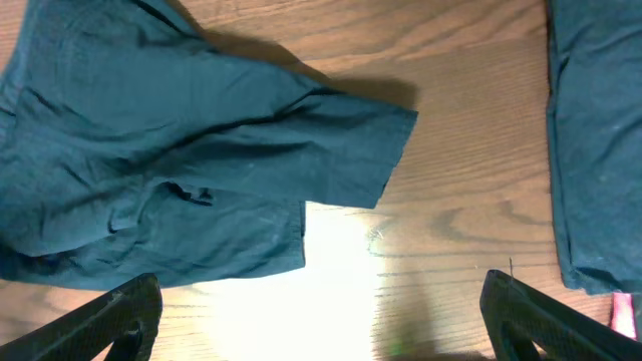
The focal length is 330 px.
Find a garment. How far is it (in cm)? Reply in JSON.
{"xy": [173, 141], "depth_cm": 37.9}
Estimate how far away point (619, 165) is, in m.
0.35
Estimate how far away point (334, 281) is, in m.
0.41
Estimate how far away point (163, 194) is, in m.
0.35
